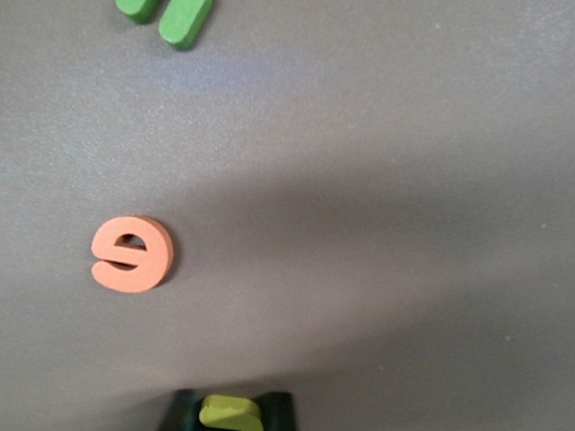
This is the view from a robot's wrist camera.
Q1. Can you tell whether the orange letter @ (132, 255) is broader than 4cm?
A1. no

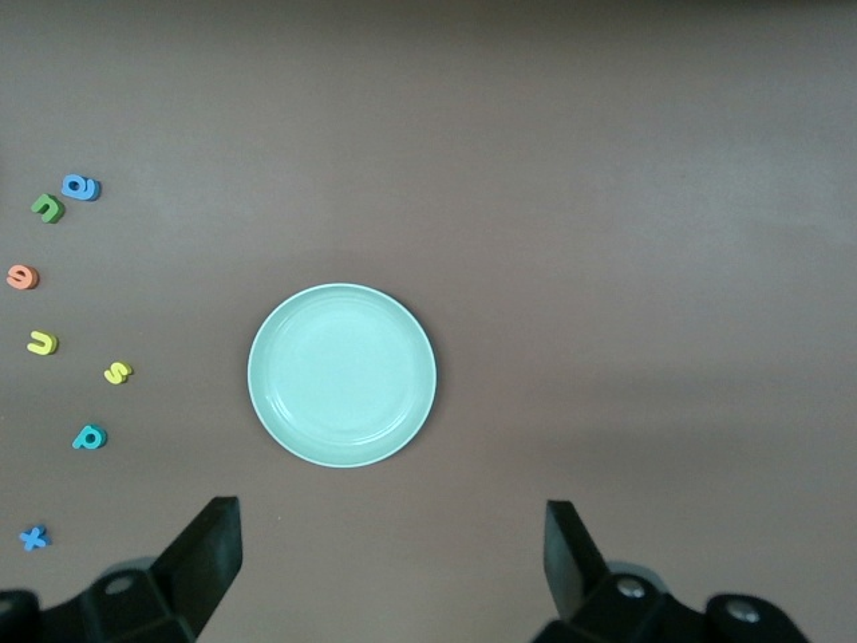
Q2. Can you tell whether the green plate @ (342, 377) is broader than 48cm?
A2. no

